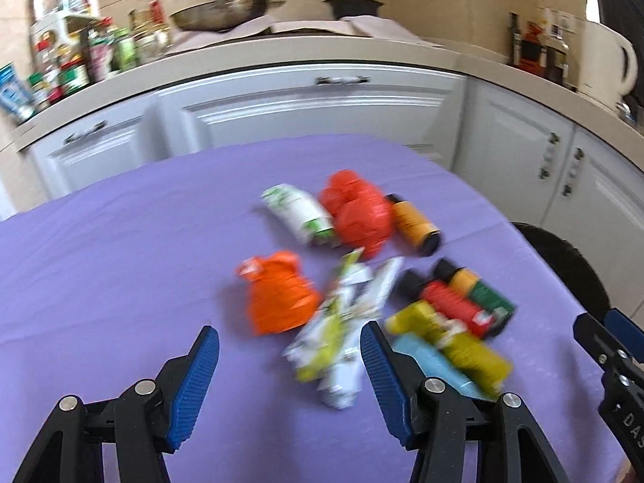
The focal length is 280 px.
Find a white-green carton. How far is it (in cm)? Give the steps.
Pixel: (299, 213)
Opposite edges: (288, 230), (318, 201)
Apparent size = √((318 - 288)² + (230 - 201)²) = 42 px
True size ≈ 3.5 cm
Distance from the camera = focal length · true size / apparent size = 280 · 3.5 / 42 = 23.3 cm
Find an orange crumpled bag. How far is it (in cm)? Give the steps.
Pixel: (278, 294)
Opposite edges: (270, 254), (291, 329)
Apparent size = √((291 - 270)² + (329 - 254)²) = 78 px
True size ≈ 4.6 cm
Distance from the camera = focal length · true size / apparent size = 280 · 4.6 / 78 = 16.5 cm
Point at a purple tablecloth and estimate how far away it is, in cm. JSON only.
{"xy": [78, 283], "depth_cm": 21.5}
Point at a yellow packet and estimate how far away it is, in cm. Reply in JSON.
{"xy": [470, 352], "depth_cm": 12.2}
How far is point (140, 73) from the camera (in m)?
0.433
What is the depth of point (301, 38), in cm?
46.2
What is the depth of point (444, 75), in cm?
52.7
